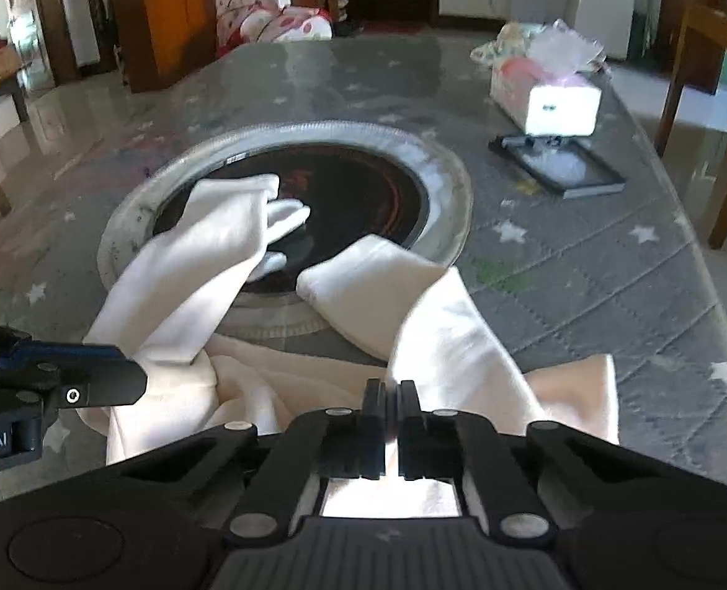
Which has the larger depth value, the spot at pixel (637, 178) or the spot at pixel (621, 269)? Answer in a sentence.
Answer: Checking the spot at pixel (637, 178) against the spot at pixel (621, 269), the farther from the camera turns out to be the spot at pixel (637, 178).
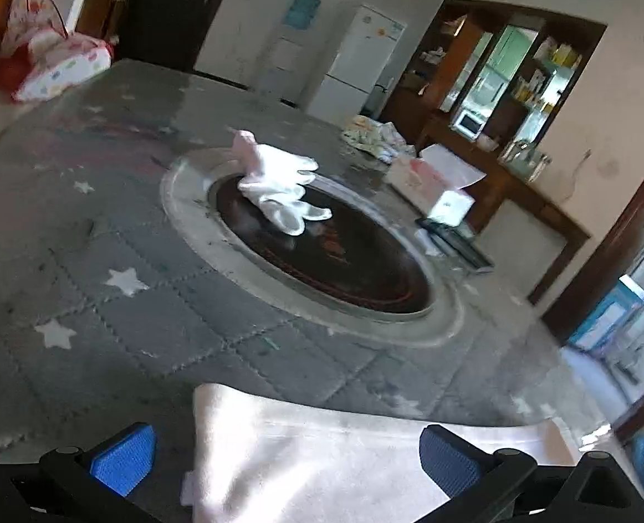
Which has the larger depth value, the spot at pixel (572, 96) or the spot at pixel (627, 221)? Answer in a sentence.
Answer: Checking the spot at pixel (572, 96) against the spot at pixel (627, 221), the farther from the camera turns out to be the spot at pixel (572, 96).
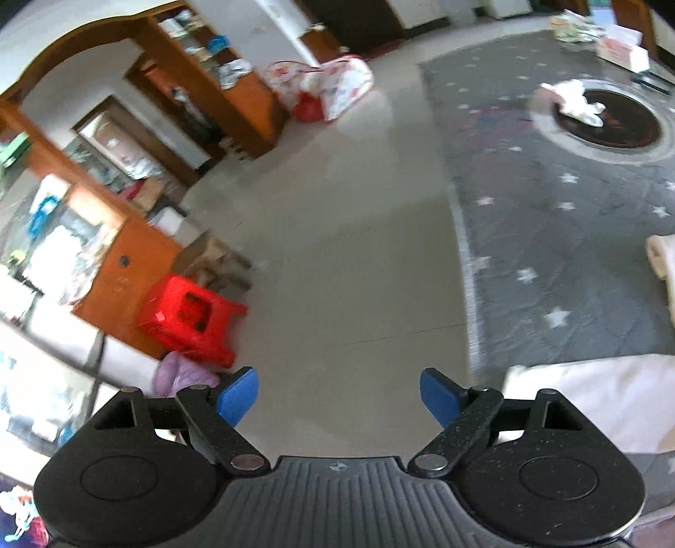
Which has the larger depth value, the spot at pixel (359, 103) or the spot at pixel (392, 243)? Answer in a sentence.
Answer: Checking the spot at pixel (359, 103) against the spot at pixel (392, 243), the farther from the camera turns out to be the spot at pixel (359, 103).
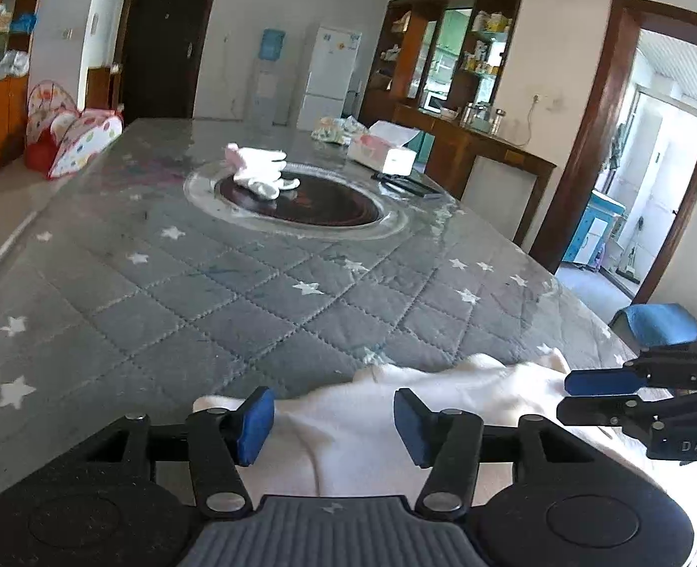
Which has the larger depth value, the spot at pixel (602, 347) or the spot at pixel (585, 292)? Answer in a sentence.
Answer: Checking the spot at pixel (602, 347) against the spot at pixel (585, 292), the farther from the camera turns out to be the spot at pixel (585, 292).
